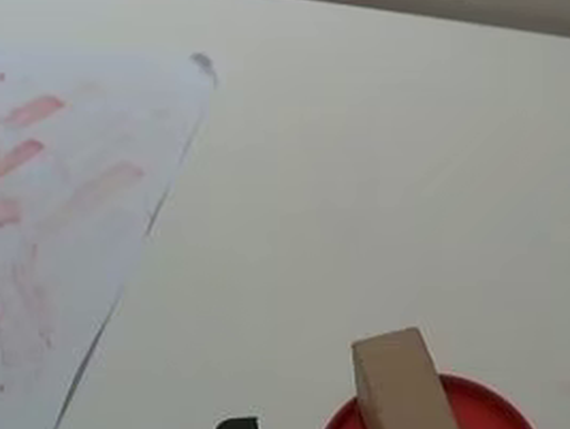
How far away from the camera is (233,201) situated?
312 mm

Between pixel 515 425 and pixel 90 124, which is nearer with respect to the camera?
pixel 515 425

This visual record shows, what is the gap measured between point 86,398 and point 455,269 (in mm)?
123

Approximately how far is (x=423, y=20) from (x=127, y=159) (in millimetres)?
147

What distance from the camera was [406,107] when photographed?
0.340 metres

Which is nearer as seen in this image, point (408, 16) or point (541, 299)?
point (541, 299)

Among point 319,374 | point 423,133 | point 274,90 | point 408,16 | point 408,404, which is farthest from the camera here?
point 408,16

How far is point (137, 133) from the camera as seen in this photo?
34.3 cm

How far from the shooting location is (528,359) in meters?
0.252

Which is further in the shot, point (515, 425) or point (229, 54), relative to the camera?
point (229, 54)

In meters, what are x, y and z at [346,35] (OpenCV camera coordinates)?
(0.028, -0.080, 0.376)

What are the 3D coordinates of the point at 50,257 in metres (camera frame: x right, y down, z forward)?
(-0.078, 0.014, 0.300)

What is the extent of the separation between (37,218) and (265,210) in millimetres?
80

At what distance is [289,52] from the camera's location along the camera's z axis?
0.372 m

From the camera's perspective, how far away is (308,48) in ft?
1.220

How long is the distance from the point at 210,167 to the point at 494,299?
12.0cm

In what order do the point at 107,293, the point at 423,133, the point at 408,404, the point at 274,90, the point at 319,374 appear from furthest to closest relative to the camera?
1. the point at 274,90
2. the point at 423,133
3. the point at 107,293
4. the point at 319,374
5. the point at 408,404

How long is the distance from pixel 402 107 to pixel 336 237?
0.074 m

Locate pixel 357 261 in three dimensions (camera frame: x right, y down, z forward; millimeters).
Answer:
(25, 16, 288)

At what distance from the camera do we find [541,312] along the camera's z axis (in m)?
0.265

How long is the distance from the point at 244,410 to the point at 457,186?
0.384ft

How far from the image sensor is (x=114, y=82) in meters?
0.366

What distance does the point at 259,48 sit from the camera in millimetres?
375
